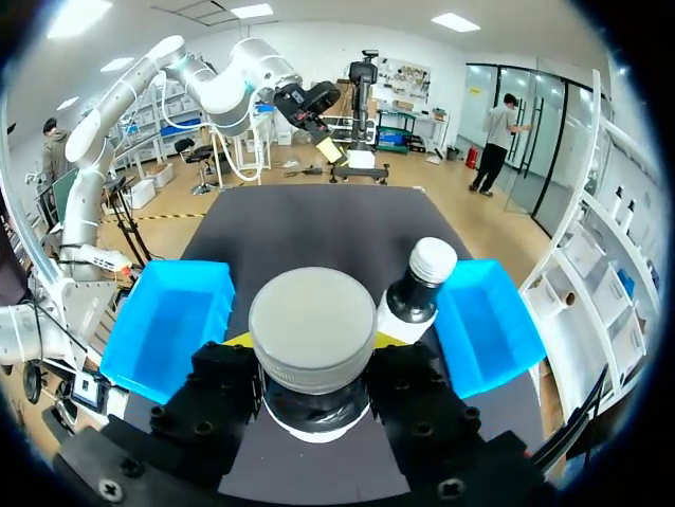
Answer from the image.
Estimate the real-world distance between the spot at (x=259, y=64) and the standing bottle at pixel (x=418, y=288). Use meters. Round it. 0.5 m
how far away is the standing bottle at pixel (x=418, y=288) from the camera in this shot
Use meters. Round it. 0.2 m
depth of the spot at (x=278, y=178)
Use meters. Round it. 2.5 m
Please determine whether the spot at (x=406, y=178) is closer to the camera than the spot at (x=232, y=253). Nope
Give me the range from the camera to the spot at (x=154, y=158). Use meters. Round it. 3.0 m
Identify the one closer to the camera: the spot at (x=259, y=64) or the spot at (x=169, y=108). The spot at (x=259, y=64)
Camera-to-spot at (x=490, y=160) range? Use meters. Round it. 2.2 m
